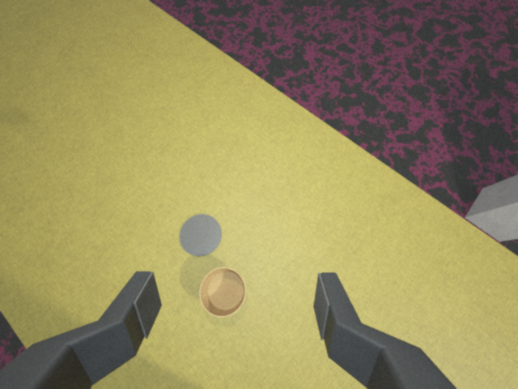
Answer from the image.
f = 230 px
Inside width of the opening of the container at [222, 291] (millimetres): 77
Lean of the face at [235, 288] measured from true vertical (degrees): 90
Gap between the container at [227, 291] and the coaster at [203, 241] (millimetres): 40
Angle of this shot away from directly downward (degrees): 19
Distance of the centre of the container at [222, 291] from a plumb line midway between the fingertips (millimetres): 58
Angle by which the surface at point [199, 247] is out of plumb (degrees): 90
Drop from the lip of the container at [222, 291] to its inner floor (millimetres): 40
